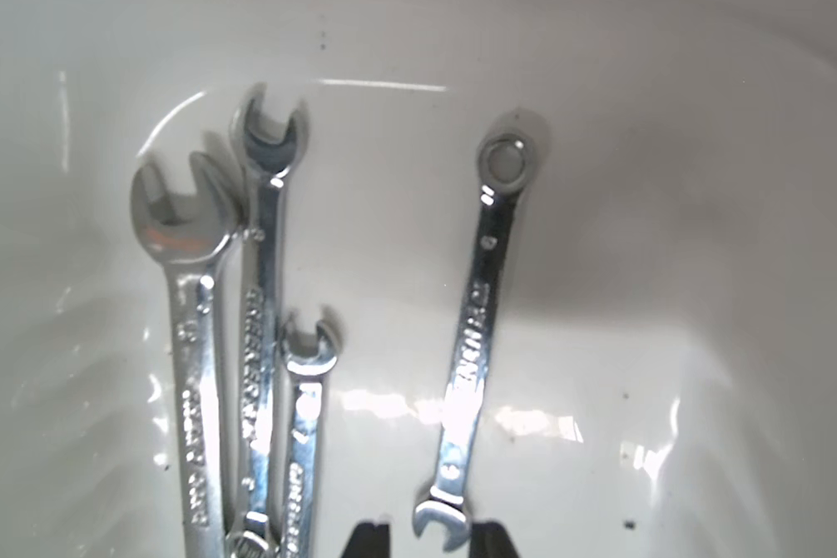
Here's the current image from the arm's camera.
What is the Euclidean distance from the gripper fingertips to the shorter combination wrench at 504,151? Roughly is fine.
3 in
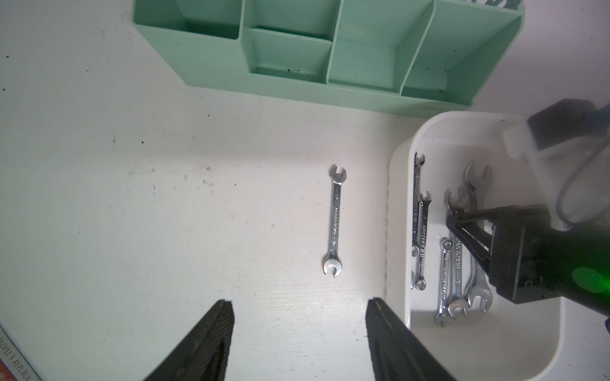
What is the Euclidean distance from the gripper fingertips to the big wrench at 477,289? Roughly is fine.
11 in
